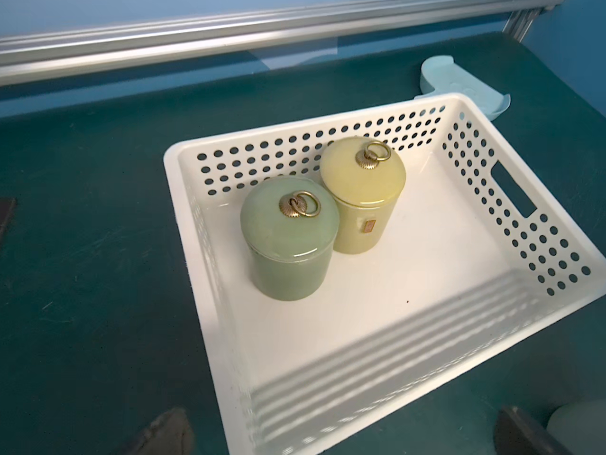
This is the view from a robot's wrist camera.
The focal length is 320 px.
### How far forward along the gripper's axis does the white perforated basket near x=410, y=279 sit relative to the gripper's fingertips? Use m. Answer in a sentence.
Ignoring sideways offset, the white perforated basket is ahead of the fingertips along the approach axis by 0.217 m.

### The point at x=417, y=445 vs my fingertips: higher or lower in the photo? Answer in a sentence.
In the photo, the point at x=417, y=445 appears lower than the fingertips.

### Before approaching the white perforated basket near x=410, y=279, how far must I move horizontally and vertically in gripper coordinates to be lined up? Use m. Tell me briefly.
Go 0.071 m to the right and 0.104 m down.

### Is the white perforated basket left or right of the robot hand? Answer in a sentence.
Measured against the claw, the white perforated basket lies right.

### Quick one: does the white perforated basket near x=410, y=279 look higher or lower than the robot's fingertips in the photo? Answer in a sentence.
In the photo, the white perforated basket near x=410, y=279 appears higher than the robot's fingertips.

